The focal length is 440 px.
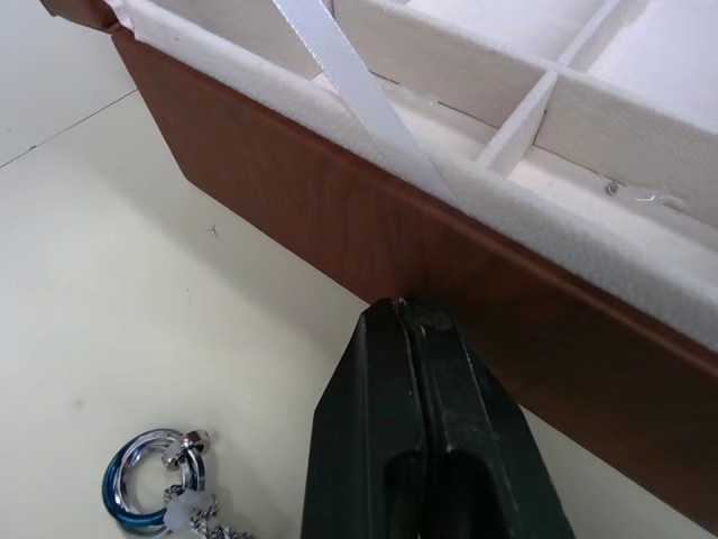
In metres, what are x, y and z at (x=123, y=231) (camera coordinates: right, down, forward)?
(-0.073, -0.011, 0.137)

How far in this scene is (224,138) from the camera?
4.06 inches

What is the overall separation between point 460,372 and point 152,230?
108 millimetres

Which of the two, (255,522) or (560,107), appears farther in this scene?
(560,107)

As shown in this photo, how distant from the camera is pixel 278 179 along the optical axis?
9.9 cm

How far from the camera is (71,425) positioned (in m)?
0.107

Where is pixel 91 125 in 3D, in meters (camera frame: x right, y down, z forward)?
(-0.099, -0.053, 0.162)

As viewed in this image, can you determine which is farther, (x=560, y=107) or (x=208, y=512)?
(x=560, y=107)

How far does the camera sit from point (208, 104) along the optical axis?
97mm

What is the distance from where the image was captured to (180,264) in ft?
0.426

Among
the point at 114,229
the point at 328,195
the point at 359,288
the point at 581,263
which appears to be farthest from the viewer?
the point at 114,229

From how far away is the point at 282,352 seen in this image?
11.5 cm

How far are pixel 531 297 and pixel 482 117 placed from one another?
89mm

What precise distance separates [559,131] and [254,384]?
0.354 ft

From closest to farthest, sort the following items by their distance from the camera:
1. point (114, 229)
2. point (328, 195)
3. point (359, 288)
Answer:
1. point (328, 195)
2. point (359, 288)
3. point (114, 229)

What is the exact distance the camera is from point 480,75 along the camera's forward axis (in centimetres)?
13.1

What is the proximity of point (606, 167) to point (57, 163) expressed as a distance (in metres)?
0.178

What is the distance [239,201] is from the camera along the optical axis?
127mm

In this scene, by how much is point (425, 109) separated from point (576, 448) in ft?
0.357

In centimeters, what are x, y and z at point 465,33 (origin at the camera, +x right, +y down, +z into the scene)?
(3.0, -6.7, 12.6)

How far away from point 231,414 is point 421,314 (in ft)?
0.181

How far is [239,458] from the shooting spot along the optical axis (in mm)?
101
